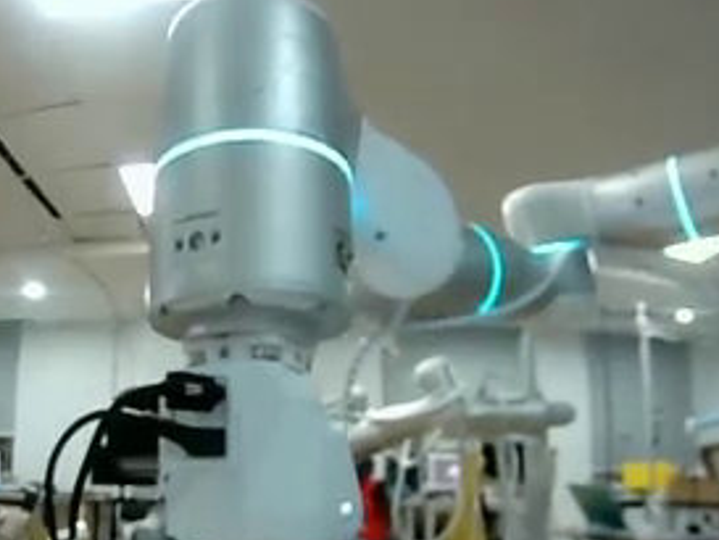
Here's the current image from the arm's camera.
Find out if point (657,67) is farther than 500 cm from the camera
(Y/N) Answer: N
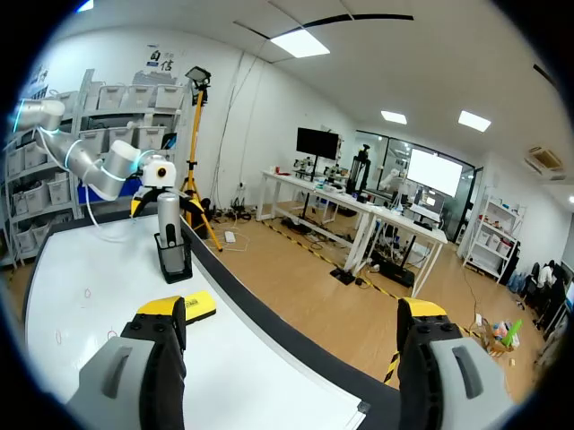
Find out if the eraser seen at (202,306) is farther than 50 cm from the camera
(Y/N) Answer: N
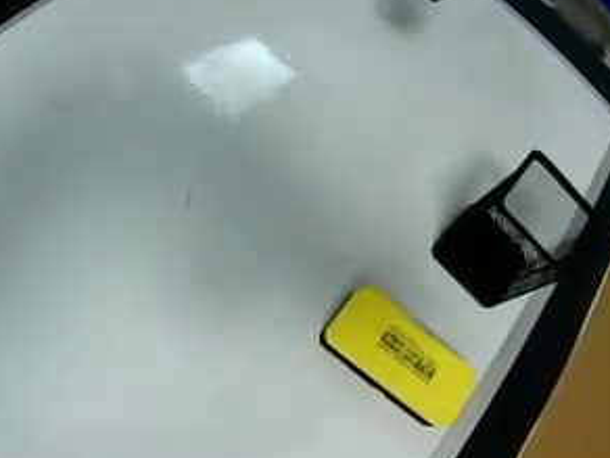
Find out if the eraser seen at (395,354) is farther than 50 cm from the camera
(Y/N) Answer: N
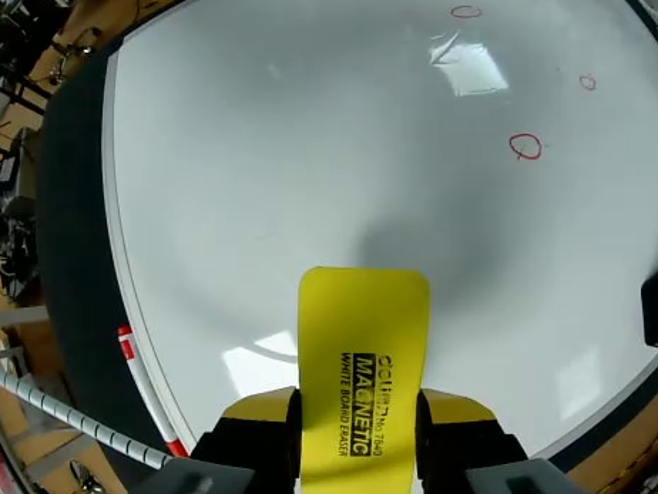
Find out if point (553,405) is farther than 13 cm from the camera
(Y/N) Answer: Y
